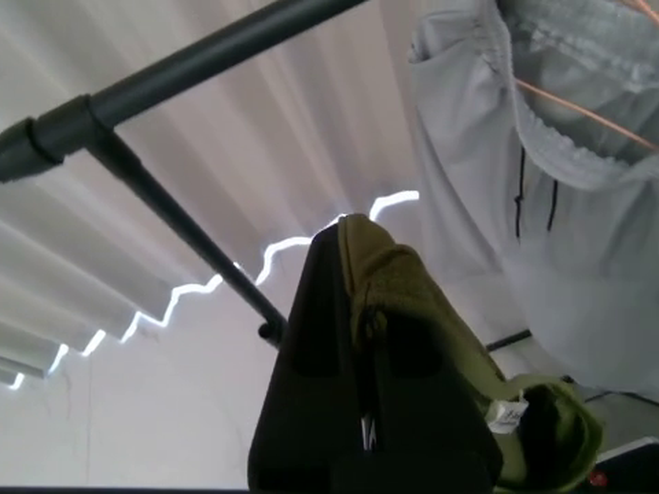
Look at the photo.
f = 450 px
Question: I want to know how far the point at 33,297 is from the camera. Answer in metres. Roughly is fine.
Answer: ~1.3 meters

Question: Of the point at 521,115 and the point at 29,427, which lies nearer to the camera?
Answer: the point at 521,115

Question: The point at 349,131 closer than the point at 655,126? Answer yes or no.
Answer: no

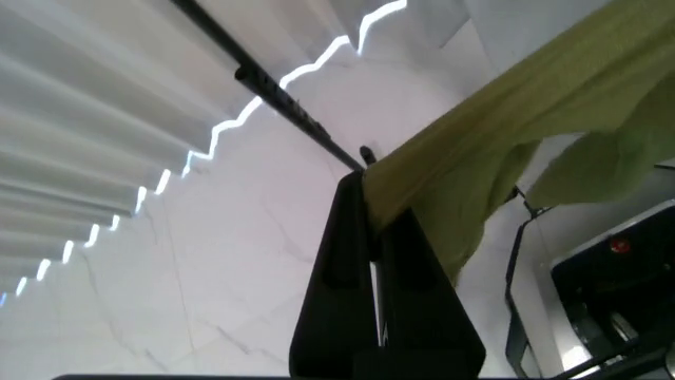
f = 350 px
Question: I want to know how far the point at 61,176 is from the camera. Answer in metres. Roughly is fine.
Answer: ~1.3 meters

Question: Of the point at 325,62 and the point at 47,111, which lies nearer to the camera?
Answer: the point at 47,111

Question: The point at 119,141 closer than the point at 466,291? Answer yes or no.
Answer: no

